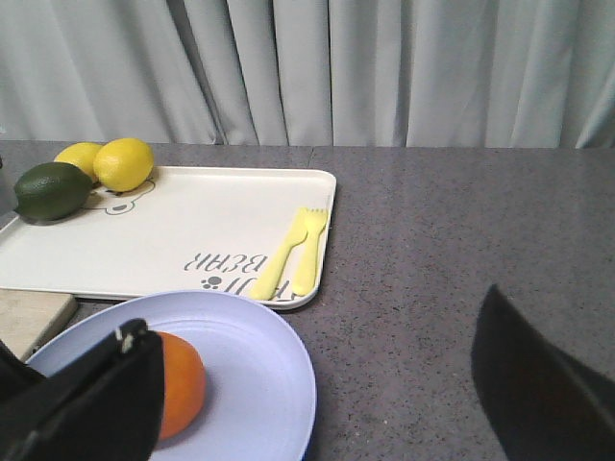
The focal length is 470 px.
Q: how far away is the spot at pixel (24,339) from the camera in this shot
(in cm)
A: 40 cm.
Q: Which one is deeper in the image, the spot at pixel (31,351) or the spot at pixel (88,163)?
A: The spot at pixel (88,163).
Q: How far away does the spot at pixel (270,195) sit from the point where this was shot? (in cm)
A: 61 cm.
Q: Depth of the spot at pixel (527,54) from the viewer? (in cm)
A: 63 cm.
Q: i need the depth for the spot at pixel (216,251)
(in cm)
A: 51 cm.
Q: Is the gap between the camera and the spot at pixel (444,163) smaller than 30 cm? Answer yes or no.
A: No.
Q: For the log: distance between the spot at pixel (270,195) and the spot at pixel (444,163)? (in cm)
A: 25 cm.
